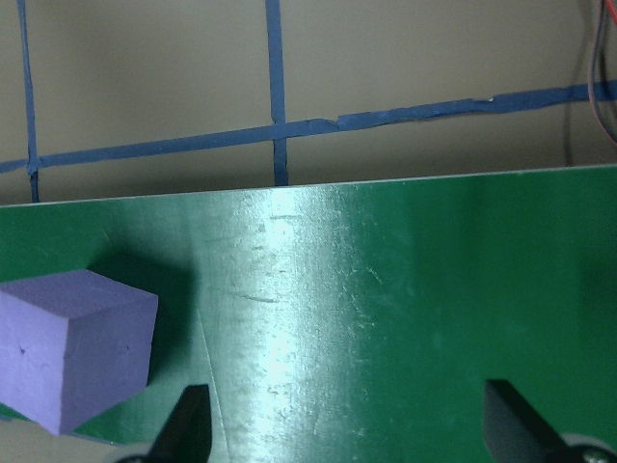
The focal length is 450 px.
The distance from the camera to point 180,233 comes out to 0.25 m.
The distance from the camera to point 179,16 comes out to 0.32 m.
The distance from the camera to point 30,166 comes out to 0.39 m.
The distance from the camera to point 396,64 comes out to 0.26 m.
The distance from the camera to point 568,121 comes out to 0.23 m.
The distance from the camera to point 415,299 comes out to 0.20 m.
Point 12,262 and point 396,64 are 0.28 m apart.
Going straight from point 30,166 to point 180,233 covers 0.24 m.
